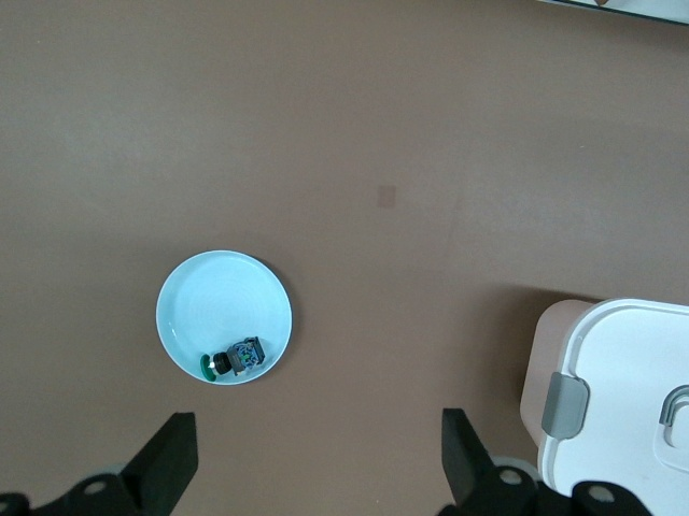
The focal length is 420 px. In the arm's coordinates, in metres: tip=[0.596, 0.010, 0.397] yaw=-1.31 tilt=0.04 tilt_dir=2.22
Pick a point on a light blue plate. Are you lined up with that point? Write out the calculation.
Light blue plate: pixel (221, 298)
Spot straight below the gripper: (351, 278)
Error right in the image: about -0.180 m
Error up in the image: about -0.026 m
Image right, in the arm's axes = (cos(yaw), sin(yaw)) = (cos(-1.31), sin(-1.31)) = (0.258, -0.966)
Image up, in the arm's axes = (-sin(yaw), cos(yaw)) = (0.966, 0.258)
Move = error right * image right + error up * image up = -0.180 * (0.258, -0.966) + (-0.026) * (0.966, 0.258) = (-0.072, 0.167) m
New position = tip + move = (0.596, 0.010) + (-0.072, 0.167) = (0.524, 0.177) m
Length of the move = sqrt((-0.072)^2 + 0.167^2) = 0.182 m
Lined up (within 0.02 m)? 0.182 >= 0.02, so no
